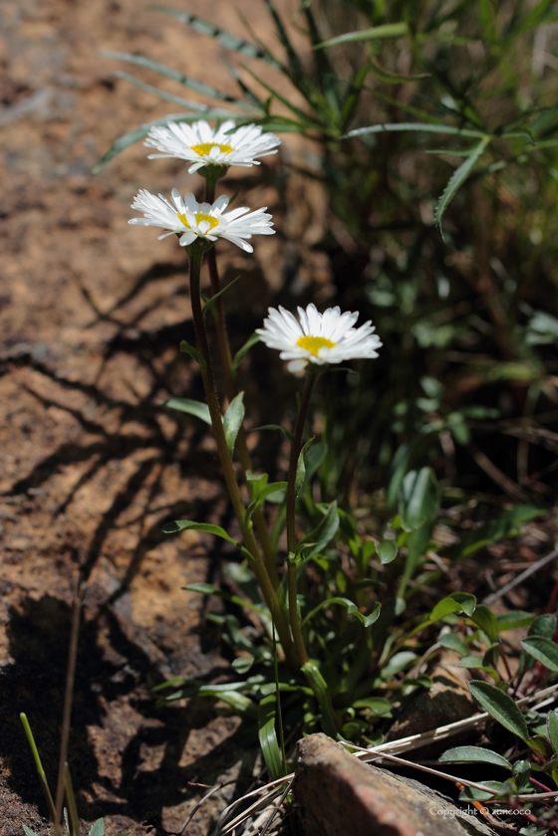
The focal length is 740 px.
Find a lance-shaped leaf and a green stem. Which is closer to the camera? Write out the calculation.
Lance-shaped leaf: pixel (414, 127), depth ≈ 21.1 cm
Green stem: pixel (227, 462), depth ≈ 17.3 cm
Comparison: 17.3 < 21.1
Closer to the camera: green stem
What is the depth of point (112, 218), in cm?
26.9
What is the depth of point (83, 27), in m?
0.302
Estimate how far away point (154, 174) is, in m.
0.280
